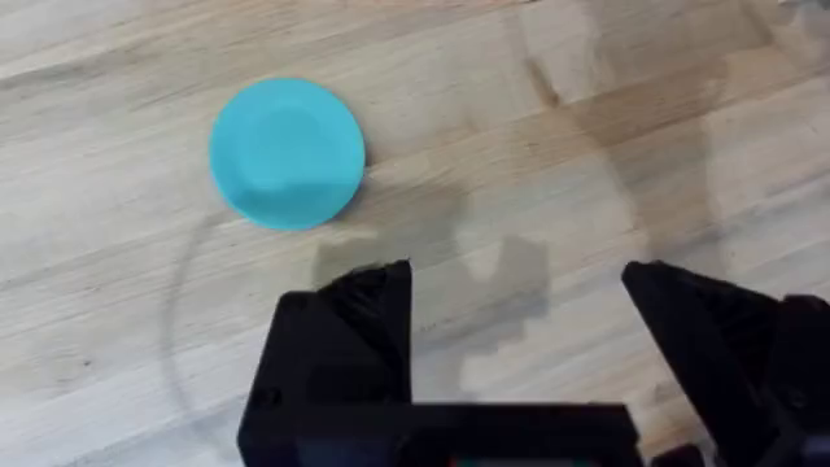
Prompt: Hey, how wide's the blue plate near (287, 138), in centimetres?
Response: 11.4 centimetres

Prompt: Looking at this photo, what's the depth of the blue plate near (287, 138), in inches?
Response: 14.3 inches

